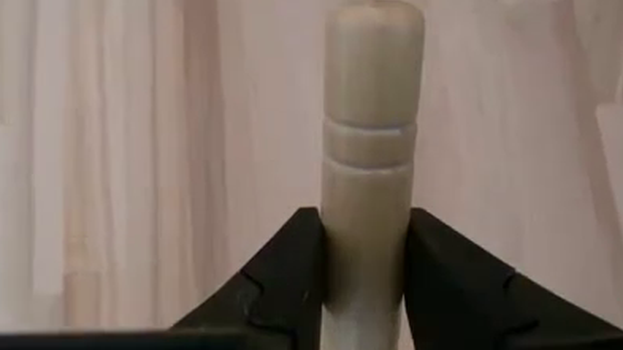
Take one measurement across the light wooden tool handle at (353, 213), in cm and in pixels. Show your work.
Actual size ≈ 1.6 cm
Edges: (322, 213), (408, 215)
Apparent size = √((408 - 322)² + (215 - 213)²) = 86 px
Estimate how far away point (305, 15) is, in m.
0.372
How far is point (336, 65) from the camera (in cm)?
8.6
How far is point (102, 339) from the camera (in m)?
0.037
